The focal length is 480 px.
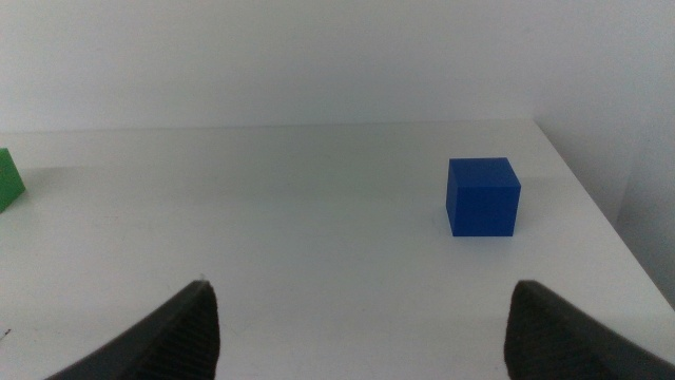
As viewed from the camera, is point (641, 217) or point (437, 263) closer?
point (437, 263)

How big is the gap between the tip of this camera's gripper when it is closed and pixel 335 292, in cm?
25.5

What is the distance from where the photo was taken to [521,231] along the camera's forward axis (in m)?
0.42

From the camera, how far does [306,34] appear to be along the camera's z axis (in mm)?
586

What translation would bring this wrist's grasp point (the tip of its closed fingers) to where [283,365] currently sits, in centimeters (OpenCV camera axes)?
(-4.2, 8.4, 19.4)

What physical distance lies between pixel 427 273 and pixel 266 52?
0.36 metres

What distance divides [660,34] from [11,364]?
2.339ft

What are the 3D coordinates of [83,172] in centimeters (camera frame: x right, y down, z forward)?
(-28.8, -1.9, 54.5)

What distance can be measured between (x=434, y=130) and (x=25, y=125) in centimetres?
56.4

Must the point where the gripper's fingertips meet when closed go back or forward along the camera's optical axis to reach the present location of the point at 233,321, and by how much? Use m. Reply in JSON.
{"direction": "forward", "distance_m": 0.230}

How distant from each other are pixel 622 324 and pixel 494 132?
0.32 metres

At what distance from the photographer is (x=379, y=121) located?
0.64m

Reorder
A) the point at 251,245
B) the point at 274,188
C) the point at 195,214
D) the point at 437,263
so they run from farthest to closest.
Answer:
the point at 274,188, the point at 195,214, the point at 251,245, the point at 437,263

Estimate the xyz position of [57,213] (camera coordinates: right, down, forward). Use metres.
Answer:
(-0.276, 0.024, 0.472)

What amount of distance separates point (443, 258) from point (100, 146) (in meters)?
0.45

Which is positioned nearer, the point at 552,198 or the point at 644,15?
the point at 552,198

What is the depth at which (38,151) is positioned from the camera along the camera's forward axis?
1.973ft

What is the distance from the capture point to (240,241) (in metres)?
0.43

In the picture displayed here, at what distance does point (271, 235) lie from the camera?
17.05 inches

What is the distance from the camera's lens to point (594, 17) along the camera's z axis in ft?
1.83

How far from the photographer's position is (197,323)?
0.10 metres

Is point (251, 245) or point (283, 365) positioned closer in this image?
point (283, 365)

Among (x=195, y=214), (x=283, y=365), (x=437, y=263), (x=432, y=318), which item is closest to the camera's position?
(x=283, y=365)

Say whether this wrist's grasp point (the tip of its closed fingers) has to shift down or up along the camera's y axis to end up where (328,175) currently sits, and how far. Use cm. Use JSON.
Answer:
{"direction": "up", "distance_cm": 4.6}

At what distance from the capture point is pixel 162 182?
521 mm

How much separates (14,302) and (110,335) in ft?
0.31

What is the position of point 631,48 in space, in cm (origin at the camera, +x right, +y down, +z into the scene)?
(35.1, -16.9, 57.3)
